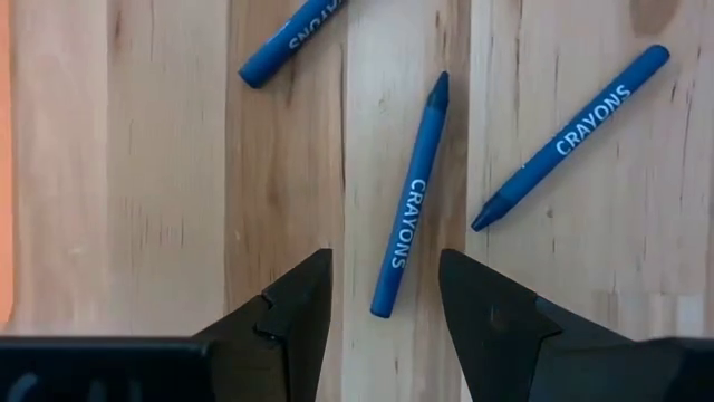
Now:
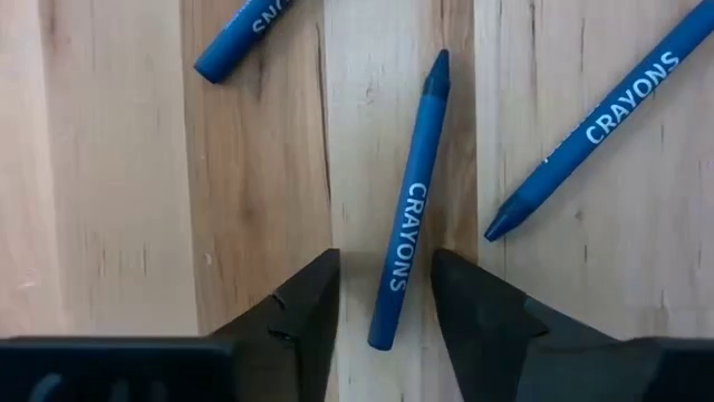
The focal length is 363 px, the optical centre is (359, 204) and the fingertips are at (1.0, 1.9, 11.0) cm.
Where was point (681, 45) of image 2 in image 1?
[632, 80]
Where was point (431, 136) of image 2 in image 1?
[431, 141]
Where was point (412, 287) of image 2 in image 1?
[410, 265]
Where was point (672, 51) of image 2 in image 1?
[624, 85]
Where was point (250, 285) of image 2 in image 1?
[272, 260]
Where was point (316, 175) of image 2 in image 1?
[333, 169]
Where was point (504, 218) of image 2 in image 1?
[488, 212]
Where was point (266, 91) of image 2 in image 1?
[295, 96]
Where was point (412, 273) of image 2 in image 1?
[411, 253]
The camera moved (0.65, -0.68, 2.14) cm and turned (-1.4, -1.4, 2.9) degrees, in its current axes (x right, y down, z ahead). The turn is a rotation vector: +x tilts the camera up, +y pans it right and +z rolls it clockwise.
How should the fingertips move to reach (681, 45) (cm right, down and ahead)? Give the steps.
Match in image 1: (632, 80)
Lens distortion: small
Without the rotation = (632, 80) rotated by (1.4, 1.4, -2.9) degrees = (642, 53)
Shift in x = 642 - 681 = -39 px
Pixels from centre = 642 - 359 = 283 px
Depth = (focal length * move right - pixels from centre * move ahead) / shift = (363 * 0.65 - 283 * 2.14) / (-39) = (235.95 - 605.62) / (-39) = -369.67 / (-39) = 9.5 cm
Right of the camera = (x - centre x) * depth / focal length = (681 - 359) * 9.5 / 363 = 8.4 cm
Down from the camera = (y - centre y) * depth / focal length = (45 - 204) * 9.5 / 363 = -4.2 cm
From the fingertips = (right, down, depth) - fingertips = (8.4, -4.2, 9.5) - (1.0, 1.9, 11.0) = (7.4, -6.1, -1.5) cm
Between the fingers? no
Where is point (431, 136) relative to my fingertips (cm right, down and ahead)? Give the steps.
Match in image 1: (431, 141)
Lens distortion: small
Without the rotation = (431, 141) rotated by (1.4, 1.4, -2.9) degrees = (437, 128)
Shift in y = 128 - 136 = -8 px, too small to triangulate
Estimated depth ~ 10.0 cm
Right of the camera = (x - centre x) * depth / focal length = (431 - 359) * 10.0 / 363 = 2.0 cm
Down from the camera = (y - centre y) * depth / focal length = (136 - 204) * 10.0 / 363 = -1.9 cm
From the fingertips = (right, down, depth) - fingertips = (2.0, -1.9, 10.0) - (1.0, 1.9, 11.0) = (1.0, -3.8, -1.0) cm
Between the fingers? no
